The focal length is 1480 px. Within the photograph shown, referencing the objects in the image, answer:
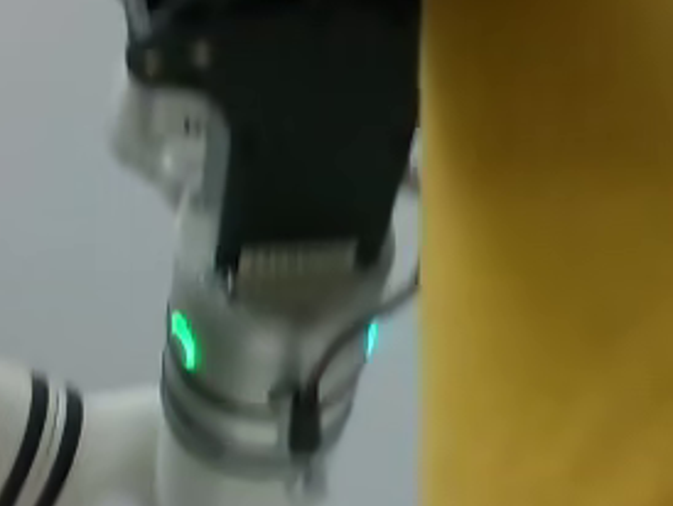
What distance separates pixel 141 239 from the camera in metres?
0.796

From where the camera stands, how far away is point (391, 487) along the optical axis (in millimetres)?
798

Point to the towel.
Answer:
(664, 433)

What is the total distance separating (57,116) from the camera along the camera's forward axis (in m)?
0.796

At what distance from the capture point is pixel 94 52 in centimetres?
80.2
